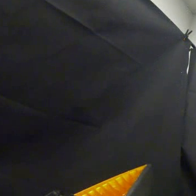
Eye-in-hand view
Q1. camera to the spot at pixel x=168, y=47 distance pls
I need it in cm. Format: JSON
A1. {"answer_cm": 78.8}

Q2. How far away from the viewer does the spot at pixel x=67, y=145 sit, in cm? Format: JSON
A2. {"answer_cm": 52.8}

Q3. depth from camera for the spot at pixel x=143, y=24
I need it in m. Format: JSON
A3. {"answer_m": 0.704}

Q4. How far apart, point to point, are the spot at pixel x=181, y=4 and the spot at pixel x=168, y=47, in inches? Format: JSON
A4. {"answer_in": 43.6}

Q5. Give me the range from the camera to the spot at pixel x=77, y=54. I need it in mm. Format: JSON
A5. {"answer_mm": 563}

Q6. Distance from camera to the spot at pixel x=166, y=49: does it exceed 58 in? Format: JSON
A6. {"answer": false}

